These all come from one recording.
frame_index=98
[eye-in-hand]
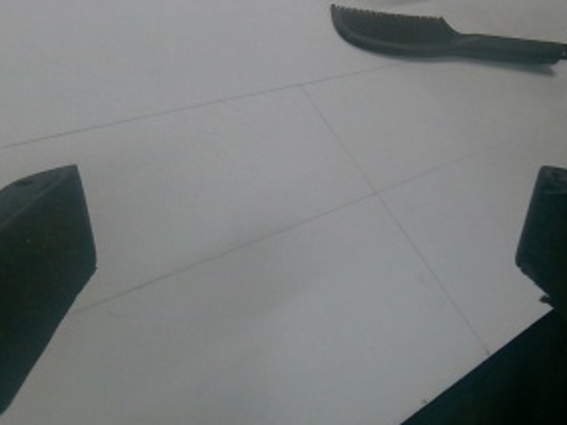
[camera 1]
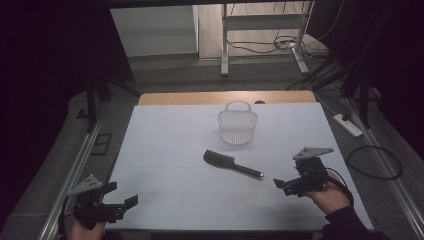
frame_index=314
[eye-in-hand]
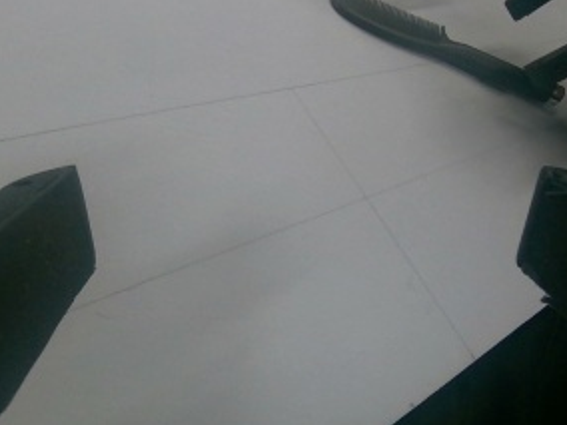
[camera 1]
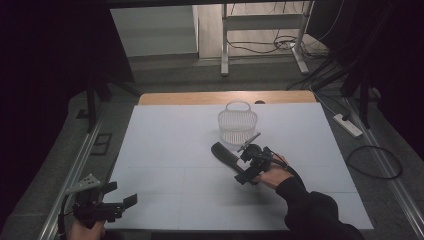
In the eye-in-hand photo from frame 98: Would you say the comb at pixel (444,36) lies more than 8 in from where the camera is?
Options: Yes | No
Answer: Yes
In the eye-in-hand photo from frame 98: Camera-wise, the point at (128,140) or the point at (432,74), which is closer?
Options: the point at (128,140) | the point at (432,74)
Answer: the point at (128,140)
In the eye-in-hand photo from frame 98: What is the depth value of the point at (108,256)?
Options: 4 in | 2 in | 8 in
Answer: 8 in
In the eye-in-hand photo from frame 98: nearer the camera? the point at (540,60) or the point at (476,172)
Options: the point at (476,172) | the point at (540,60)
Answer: the point at (476,172)
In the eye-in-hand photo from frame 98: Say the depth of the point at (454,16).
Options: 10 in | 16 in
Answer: 16 in
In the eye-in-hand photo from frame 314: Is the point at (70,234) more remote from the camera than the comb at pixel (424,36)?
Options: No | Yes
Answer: No
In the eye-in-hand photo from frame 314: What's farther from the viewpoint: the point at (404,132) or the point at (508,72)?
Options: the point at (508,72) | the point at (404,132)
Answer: the point at (508,72)
